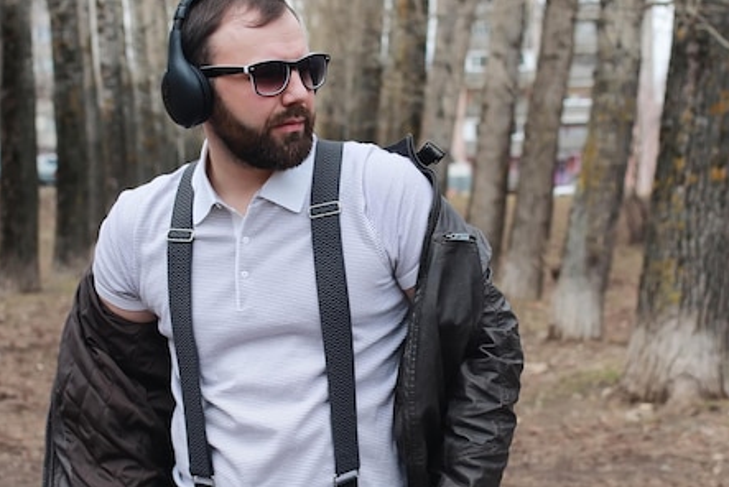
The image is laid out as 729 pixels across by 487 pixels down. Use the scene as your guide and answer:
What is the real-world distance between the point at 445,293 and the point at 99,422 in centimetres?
82

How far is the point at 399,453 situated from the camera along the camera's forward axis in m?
2.88

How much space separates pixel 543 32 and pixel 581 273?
13.4 ft

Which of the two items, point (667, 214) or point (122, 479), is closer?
point (122, 479)

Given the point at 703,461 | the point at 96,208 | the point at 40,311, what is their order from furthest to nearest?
the point at 96,208 → the point at 40,311 → the point at 703,461

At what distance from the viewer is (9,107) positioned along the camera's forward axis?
686 inches

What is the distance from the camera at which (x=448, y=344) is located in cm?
278

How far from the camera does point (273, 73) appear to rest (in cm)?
283

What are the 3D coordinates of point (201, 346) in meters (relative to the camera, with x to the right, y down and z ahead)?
(-0.34, 0.21, 2.89)

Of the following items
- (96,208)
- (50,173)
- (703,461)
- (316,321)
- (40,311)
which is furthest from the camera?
(50,173)

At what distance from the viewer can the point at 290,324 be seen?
2817 mm

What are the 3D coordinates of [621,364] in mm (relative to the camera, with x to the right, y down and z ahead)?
(2082, 980, 11264)

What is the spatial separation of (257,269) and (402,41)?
17.9m

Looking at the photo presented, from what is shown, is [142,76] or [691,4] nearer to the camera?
[691,4]

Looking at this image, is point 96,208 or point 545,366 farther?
point 96,208

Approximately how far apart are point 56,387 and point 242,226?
1.91 ft

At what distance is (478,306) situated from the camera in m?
2.78

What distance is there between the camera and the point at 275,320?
9.25 ft

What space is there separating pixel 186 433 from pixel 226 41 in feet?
2.72

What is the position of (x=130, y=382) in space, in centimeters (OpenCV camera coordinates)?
(-51, 30, 303)

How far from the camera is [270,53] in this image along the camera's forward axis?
283 cm

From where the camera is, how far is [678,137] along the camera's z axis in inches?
345

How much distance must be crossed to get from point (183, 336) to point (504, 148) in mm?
15476
